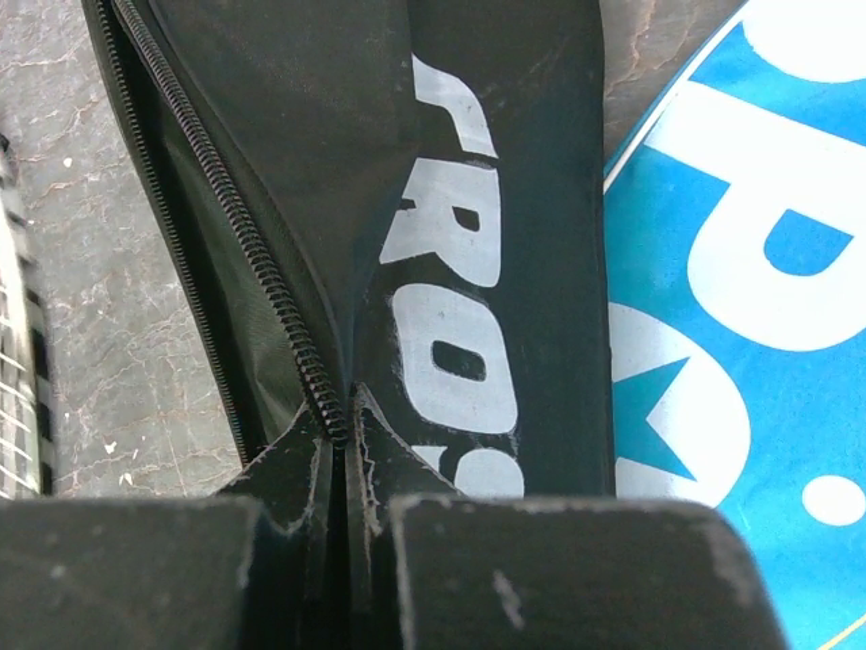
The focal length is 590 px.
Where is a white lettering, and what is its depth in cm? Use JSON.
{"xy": [790, 168], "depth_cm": 21.1}
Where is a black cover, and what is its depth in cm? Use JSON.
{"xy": [424, 305], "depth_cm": 22.9}
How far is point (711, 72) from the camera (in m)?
0.22
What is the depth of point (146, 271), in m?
0.38
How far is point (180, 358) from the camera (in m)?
0.37
